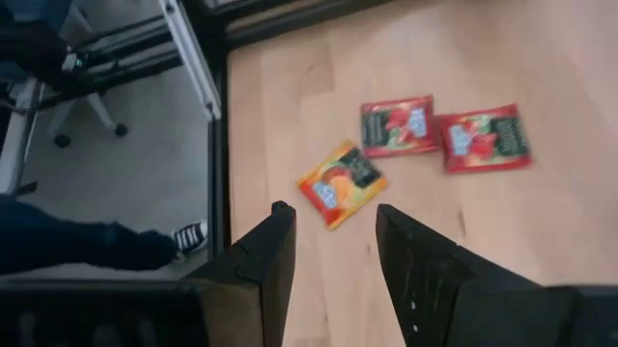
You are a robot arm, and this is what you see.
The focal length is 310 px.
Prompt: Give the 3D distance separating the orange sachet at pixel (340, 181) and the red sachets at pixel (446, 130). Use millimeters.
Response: Around 120 mm.

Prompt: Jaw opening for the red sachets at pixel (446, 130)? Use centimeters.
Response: Around 7.5 cm.

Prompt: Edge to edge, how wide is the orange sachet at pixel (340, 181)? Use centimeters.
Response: Around 7.6 cm.

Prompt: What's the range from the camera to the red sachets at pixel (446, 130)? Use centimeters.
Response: Around 31.8 cm.

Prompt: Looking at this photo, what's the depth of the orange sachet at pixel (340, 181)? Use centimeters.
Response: Around 32.9 cm.

